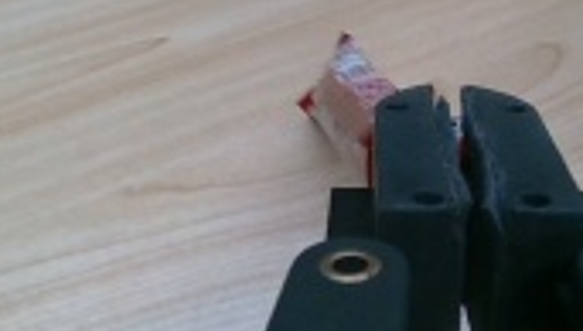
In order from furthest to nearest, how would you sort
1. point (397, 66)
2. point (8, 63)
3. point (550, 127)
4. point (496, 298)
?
point (8, 63) > point (397, 66) > point (550, 127) > point (496, 298)

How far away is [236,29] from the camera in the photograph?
25.3cm

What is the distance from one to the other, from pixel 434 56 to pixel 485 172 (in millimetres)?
152

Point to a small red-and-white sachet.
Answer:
(346, 87)

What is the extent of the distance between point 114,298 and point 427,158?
12.7 centimetres

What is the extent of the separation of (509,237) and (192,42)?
0.19 m

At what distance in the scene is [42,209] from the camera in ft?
0.71

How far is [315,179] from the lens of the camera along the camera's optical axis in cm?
21.1

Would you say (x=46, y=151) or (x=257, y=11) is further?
(x=257, y=11)

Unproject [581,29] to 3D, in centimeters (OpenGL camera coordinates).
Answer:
(9.6, 4.5, -23.4)

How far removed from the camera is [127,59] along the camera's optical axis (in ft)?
0.82

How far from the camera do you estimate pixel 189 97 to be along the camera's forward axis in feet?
0.77

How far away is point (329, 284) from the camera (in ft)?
0.23

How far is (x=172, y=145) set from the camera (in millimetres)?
225

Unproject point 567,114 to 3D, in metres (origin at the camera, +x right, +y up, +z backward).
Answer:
(0.083, 0.015, -0.213)

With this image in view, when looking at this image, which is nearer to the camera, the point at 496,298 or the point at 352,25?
the point at 496,298

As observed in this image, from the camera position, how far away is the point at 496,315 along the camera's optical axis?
81 millimetres

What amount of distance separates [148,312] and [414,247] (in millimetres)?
125
